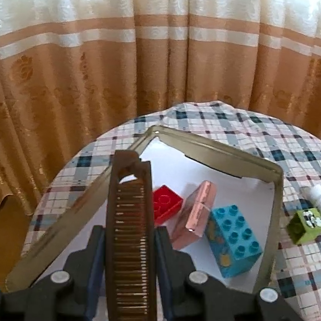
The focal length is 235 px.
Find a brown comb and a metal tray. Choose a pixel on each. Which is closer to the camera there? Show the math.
Brown comb: at (130, 219), depth ≈ 11.9 cm
Metal tray: at (275, 219), depth ≈ 21.9 cm
Comparison: 11.9 < 21.9
Answer: brown comb
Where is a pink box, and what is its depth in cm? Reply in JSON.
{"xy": [195, 214], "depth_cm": 21.6}
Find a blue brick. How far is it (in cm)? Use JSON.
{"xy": [235, 241], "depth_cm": 19.2}
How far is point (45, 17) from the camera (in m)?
0.51
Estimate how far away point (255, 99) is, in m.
0.60
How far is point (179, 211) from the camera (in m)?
0.26
